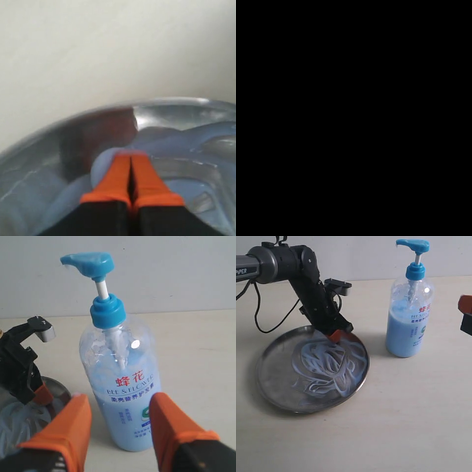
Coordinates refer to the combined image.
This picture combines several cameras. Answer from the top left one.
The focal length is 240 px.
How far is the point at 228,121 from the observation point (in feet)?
0.421

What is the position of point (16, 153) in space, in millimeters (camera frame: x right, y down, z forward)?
(-47, 16, 117)

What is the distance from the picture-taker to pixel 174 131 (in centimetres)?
12.4

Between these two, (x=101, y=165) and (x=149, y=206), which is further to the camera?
(x=101, y=165)

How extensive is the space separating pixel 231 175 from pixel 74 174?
8.4 cm

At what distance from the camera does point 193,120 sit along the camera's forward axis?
0.126 metres

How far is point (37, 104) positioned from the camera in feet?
0.382

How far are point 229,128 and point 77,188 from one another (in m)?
0.084

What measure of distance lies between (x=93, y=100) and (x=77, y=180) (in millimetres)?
40

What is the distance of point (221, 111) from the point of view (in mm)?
128

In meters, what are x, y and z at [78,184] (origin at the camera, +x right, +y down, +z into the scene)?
(-0.019, 0.032, 0.121)

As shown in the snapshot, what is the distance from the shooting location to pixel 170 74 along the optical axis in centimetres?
12.1

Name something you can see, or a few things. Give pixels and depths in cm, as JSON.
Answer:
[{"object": "soap", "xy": [220, 129], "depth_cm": 12.8}]

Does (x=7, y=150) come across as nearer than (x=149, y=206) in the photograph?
No

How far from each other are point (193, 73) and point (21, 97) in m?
0.085

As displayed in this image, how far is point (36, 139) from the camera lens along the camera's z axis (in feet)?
0.385

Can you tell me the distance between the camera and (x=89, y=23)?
111mm
